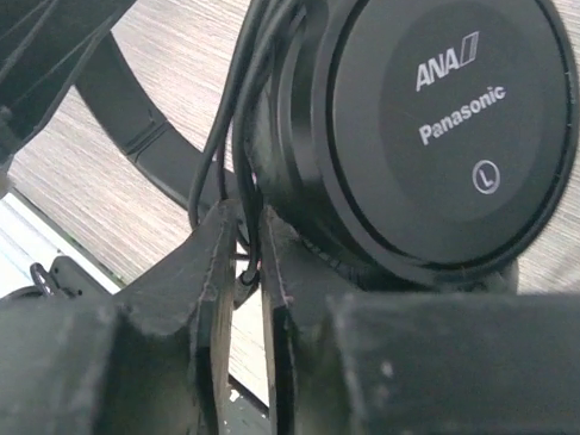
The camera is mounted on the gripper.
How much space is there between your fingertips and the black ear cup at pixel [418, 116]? 2.7 inches
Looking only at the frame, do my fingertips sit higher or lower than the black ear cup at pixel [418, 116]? lower
